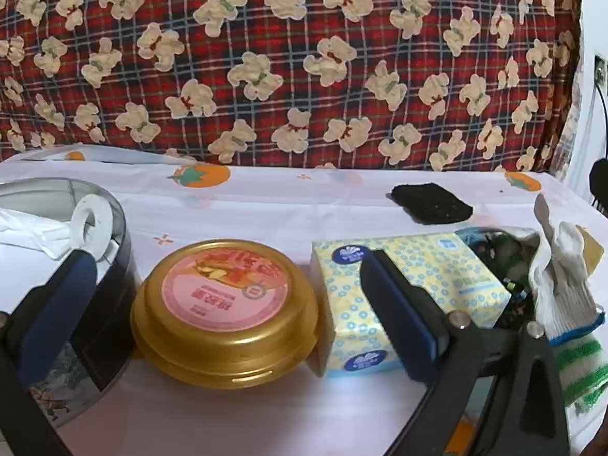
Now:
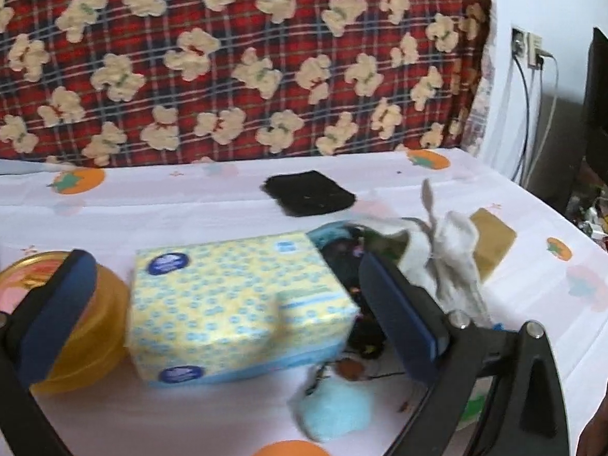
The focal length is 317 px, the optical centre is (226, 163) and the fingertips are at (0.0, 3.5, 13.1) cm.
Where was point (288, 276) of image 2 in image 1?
[458, 267]
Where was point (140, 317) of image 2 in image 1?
[343, 303]
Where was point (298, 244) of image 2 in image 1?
[454, 242]
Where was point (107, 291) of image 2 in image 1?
[299, 281]
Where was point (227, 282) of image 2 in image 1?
[411, 271]
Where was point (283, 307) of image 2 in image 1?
[461, 292]
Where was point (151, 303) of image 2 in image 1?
[351, 289]
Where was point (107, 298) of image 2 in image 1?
[301, 287]
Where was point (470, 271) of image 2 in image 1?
[582, 271]
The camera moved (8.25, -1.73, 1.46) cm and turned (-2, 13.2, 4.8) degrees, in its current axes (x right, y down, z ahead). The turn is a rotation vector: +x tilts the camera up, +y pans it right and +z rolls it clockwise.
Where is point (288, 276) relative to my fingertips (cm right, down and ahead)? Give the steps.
Same point in image 1: (458, 267)
Lens distortion: too large to triangulate
Depth ≈ 18.5 cm
Right of the camera ≈ 3.8 cm
Down from the camera ≈ 7.0 cm
Offset = (right, down, depth) - fingertips = (3.8, 7.0, 18.5) - (0.0, 3.5, 13.1) = (3.8, 3.5, 5.4) cm
Between the fingers? no
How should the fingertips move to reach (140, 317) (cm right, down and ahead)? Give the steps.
Same point in image 1: (343, 303)
Lens distortion: too large to triangulate
Depth ≈ 15.7 cm
Right of the camera ≈ -4.8 cm
Down from the camera ≈ 8.6 cm
Offset = (right, down, depth) - fingertips = (-4.8, 8.6, 15.7) - (0.0, 3.5, 13.1) = (-4.8, 5.1, 2.6) cm
Between the fingers? no
